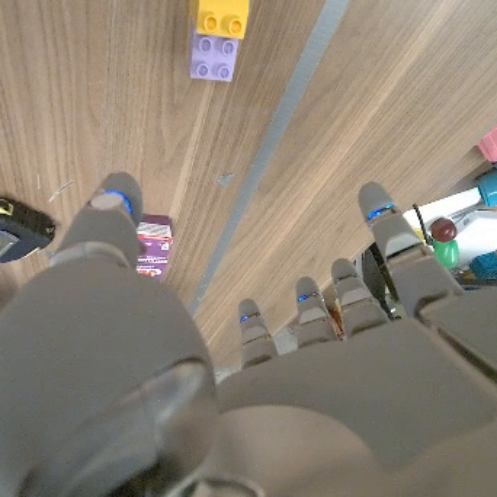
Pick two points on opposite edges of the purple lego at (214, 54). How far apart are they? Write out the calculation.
Actual size ≈ 3.2 cm
Edges: (191, 52), (235, 57)
Size in pixels = √((235 − 191)² + (57 − 52)²) = 44 px
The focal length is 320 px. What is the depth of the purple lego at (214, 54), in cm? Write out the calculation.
Depth = focal length × actual size ÷ size in pixels = 320 × 3.2 ÷ 44 = 23.3 cm
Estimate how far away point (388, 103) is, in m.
0.33
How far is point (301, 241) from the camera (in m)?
0.49
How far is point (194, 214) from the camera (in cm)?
39.7
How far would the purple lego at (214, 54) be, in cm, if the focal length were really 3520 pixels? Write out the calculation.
Depth = focal length × actual size ÷ size in pixels = 3520 × 3.2 ÷ 44 = 256.0 cm
